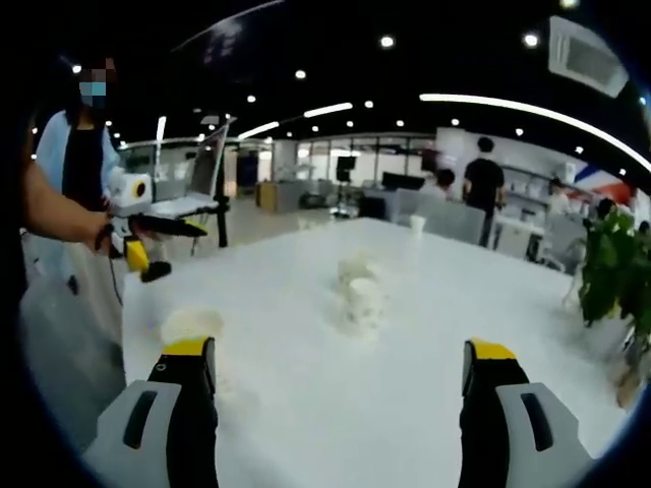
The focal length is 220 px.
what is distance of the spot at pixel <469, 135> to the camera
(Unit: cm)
379.4 cm
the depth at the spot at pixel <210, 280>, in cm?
44.6 cm
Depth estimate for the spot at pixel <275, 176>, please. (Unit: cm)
580.4 cm
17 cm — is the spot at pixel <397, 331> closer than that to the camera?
No
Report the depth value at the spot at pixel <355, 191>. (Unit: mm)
5664 mm
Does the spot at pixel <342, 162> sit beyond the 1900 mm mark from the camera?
Yes
